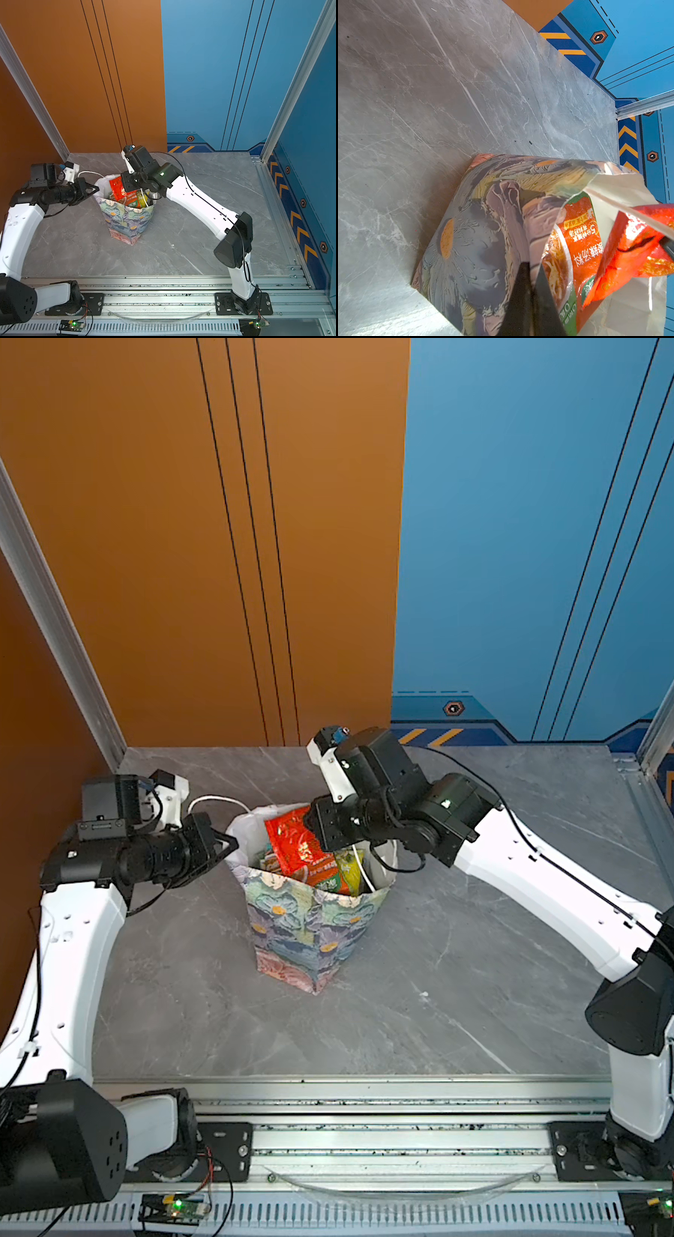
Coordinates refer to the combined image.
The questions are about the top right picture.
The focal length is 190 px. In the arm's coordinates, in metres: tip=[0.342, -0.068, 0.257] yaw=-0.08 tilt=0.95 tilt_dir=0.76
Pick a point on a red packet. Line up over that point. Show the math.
Red packet: pixel (627, 261)
Spot straight below the gripper: (504, 264)
Error right in the picture ≈ 0.091 m
Error up in the picture ≈ -0.010 m
Picture right, in the arm's axes = (cos(yaw), sin(yaw)) = (cos(-0.08), sin(-0.08)) = (0.997, -0.080)
Picture up, in the arm's axes = (-sin(yaw), cos(yaw)) = (0.080, 0.997)
Move = error right × picture right + error up × picture up = 0.091 × (0.997, -0.080) + (-0.010) × (0.080, 0.997) = (0.090, -0.017) m
New position = tip + move = (0.342, -0.068) + (0.090, -0.017) = (0.432, -0.085) m
Length of the move = √(0.090² + (-0.017)²) = 0.092 m
Lined up before the move (within 0.02 m)? 0.092 ≥ 0.02, so no
